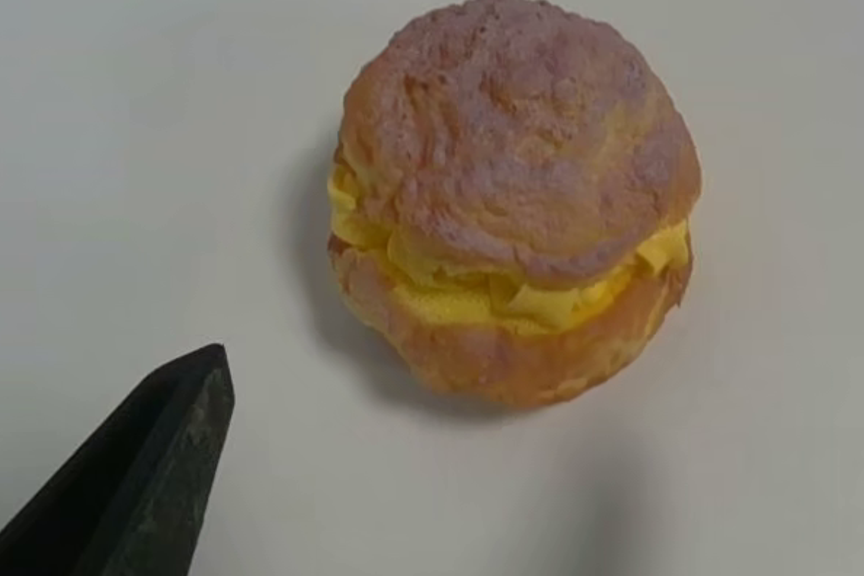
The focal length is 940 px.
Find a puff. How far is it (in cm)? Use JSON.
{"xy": [514, 198], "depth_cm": 16.2}
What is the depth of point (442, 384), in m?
0.190
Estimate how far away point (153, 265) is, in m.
0.231
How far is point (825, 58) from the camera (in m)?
0.220
